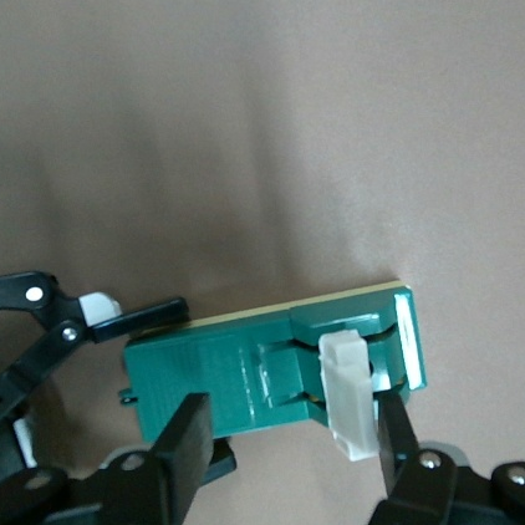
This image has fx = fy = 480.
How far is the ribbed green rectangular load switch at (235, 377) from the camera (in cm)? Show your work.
Actual size ≈ 12.3 cm
Opposite edges: (123, 399), (418, 342)
Apparent size = sqrt((418 - 123)^2 + (399 - 342)^2) = 300 px
Distance = focal length * actual size / apparent size = 480 * 12.3 / 300 = 19.7 cm
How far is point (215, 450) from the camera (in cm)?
21.2
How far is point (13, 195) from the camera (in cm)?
21.0
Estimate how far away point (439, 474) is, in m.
0.109
